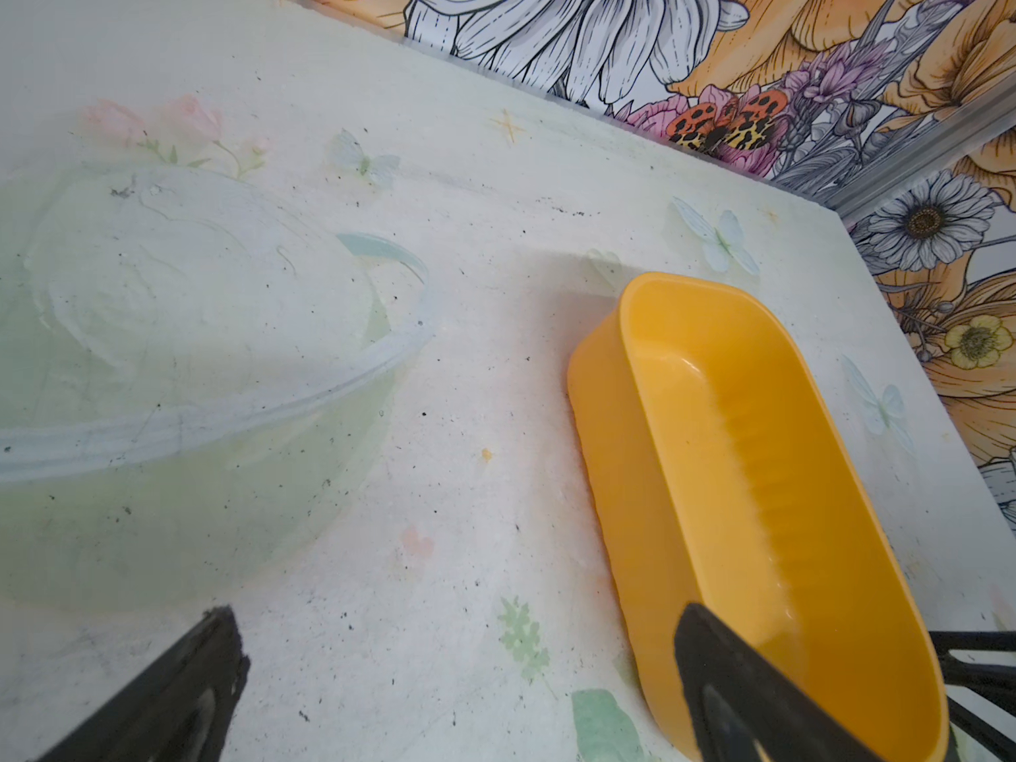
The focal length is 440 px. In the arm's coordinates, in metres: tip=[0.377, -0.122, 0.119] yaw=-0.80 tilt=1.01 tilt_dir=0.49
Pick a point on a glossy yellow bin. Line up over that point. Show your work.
Glossy yellow bin: pixel (738, 520)
Where the gripper would land: (350, 637)
Gap right in the image ≈ 0.260 m
Gap up in the image ≈ 0.065 m
Image right, in the arm's axes = (cos(yaw), sin(yaw)) = (cos(-0.80), sin(-0.80)) = (0.697, -0.717)
Image up, in the arm's axes = (-sin(yaw), cos(yaw)) = (0.717, 0.697)
Move = gap right × image right + gap up × image up = 0.260 × (0.697, -0.717) + 0.065 × (0.717, 0.697) = (0.228, -0.141) m
Target = tip + move = (0.377, -0.122) + (0.228, -0.141) = (0.605, -0.263) m
Length of the move = √(0.228² + (-0.141)²) = 0.268 m
Lined up before the move (within 0.02 m)? 0.268 ≥ 0.02, so no
